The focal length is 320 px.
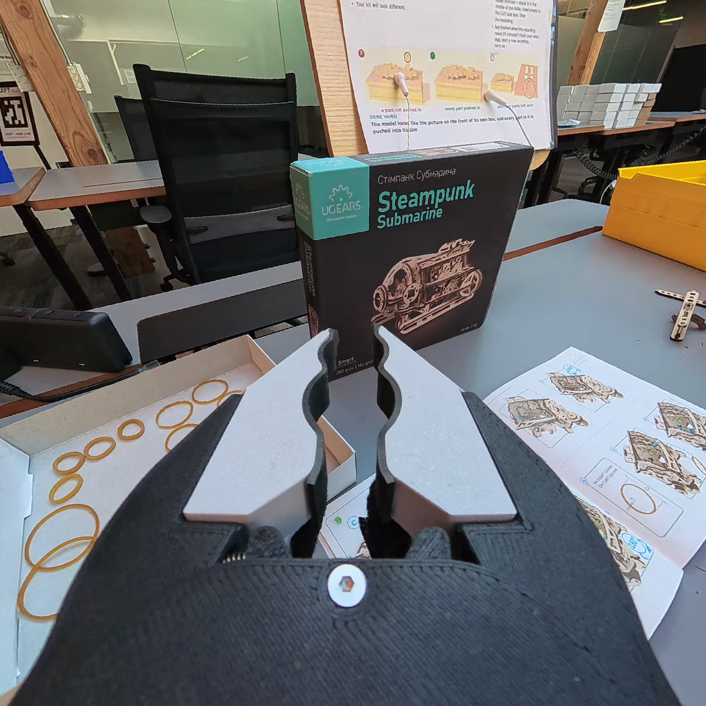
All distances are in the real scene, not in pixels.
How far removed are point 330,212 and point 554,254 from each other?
46.6 cm

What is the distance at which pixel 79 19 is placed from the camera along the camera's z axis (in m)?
2.650

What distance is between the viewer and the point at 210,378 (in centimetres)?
30.5

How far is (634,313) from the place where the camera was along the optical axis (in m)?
0.376

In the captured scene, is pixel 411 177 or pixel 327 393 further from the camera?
pixel 411 177

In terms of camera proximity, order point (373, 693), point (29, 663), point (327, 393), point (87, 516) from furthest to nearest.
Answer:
point (87, 516) → point (29, 663) → point (327, 393) → point (373, 693)

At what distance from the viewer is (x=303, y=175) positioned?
196 mm

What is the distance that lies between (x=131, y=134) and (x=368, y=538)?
2.298 meters

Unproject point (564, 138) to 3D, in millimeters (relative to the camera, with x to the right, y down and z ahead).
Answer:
(1563, -1581, 2419)

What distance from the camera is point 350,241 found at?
0.746ft

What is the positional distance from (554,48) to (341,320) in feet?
1.556

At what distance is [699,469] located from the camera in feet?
0.705

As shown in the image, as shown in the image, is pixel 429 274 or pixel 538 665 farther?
pixel 429 274

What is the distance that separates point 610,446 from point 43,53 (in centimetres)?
273.6

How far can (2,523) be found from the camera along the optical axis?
0.187 m

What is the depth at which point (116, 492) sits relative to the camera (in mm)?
218

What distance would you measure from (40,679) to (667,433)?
0.343m

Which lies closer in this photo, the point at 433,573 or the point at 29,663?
the point at 433,573

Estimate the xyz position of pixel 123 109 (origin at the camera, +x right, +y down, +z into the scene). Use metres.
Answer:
(-1.170, -1.240, 1.695)

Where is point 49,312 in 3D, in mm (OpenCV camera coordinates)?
(-273, -36, 295)

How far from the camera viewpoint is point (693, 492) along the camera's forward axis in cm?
19.9

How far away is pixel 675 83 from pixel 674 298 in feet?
22.576

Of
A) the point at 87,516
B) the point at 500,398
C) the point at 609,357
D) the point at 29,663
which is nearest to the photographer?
the point at 29,663
